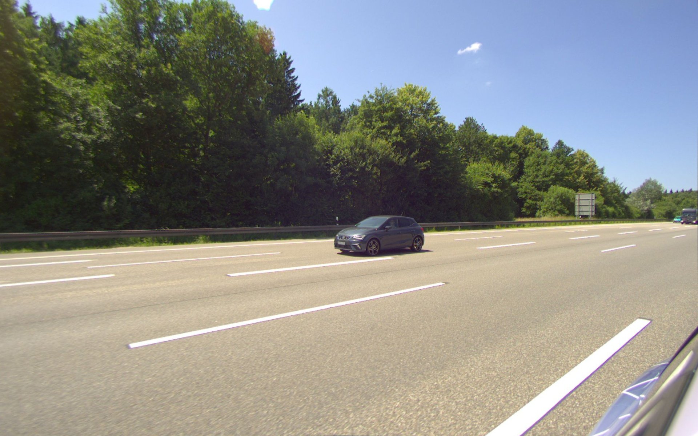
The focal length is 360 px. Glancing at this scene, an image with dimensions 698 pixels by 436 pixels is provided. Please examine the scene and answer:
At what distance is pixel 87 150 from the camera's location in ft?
72.8

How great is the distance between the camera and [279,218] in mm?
27227

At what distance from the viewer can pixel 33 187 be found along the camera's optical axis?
20314mm

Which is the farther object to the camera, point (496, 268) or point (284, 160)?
point (284, 160)

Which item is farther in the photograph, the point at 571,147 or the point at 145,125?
the point at 571,147

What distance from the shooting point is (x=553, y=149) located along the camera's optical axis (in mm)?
77862

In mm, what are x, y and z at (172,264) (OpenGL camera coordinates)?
(-5103, -1438, -10696)

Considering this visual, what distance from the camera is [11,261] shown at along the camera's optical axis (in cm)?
1122

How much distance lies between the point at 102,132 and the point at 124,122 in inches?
145

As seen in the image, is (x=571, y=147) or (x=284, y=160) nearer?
(x=284, y=160)

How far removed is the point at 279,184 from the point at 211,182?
15.1ft

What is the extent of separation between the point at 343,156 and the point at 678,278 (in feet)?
82.8

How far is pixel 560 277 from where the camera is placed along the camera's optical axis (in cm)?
884

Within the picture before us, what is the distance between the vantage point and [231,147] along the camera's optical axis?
82.6 feet

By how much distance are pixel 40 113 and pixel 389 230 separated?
66.0 ft

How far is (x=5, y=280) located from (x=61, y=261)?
3.48 m

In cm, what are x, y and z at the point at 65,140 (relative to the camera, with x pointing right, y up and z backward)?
(-1532, 388, -1986)

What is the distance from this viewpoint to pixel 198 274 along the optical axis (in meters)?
8.86

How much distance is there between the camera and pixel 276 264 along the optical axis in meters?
10.8

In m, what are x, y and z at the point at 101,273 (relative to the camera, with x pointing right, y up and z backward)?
(-6.01, -1.43, -8.94)

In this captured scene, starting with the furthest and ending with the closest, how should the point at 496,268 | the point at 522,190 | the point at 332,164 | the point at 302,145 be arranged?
the point at 522,190 → the point at 332,164 → the point at 302,145 → the point at 496,268

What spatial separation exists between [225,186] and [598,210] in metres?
79.3

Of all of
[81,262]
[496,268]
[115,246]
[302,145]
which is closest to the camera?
[496,268]
